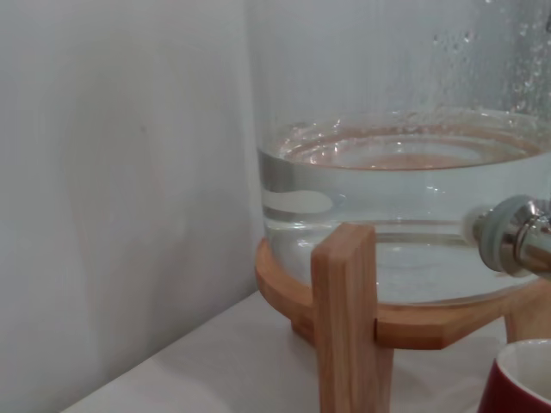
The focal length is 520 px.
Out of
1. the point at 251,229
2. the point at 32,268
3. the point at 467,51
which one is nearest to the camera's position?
the point at 467,51

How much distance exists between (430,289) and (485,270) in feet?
0.079

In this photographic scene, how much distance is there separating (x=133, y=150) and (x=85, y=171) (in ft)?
0.116

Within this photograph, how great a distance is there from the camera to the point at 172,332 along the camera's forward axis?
402mm

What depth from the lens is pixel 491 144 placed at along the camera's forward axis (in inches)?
8.40

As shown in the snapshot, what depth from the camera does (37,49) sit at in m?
0.288

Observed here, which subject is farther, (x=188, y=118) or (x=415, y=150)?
(x=188, y=118)

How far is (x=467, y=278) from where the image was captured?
8.77 inches

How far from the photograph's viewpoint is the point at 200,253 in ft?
1.340

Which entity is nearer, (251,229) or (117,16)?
(117,16)

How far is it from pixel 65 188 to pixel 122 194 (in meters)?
0.039

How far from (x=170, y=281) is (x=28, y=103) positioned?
0.532 feet

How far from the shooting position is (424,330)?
21.1cm

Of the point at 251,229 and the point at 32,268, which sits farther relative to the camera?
the point at 251,229

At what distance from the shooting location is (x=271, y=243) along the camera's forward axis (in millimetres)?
272

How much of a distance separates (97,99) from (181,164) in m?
0.078

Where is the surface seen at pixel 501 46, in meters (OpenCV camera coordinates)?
(0.087, -0.062, 0.200)

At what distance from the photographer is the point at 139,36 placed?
333 millimetres

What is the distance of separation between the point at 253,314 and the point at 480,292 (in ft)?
0.746

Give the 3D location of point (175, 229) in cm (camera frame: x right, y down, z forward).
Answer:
(-6.9, 1.5, 38.5)

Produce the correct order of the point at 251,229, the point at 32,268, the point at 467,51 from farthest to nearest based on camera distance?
the point at 251,229, the point at 32,268, the point at 467,51

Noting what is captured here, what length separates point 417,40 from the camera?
0.208 meters

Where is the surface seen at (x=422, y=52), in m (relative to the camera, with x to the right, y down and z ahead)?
(0.060, -0.062, 0.208)
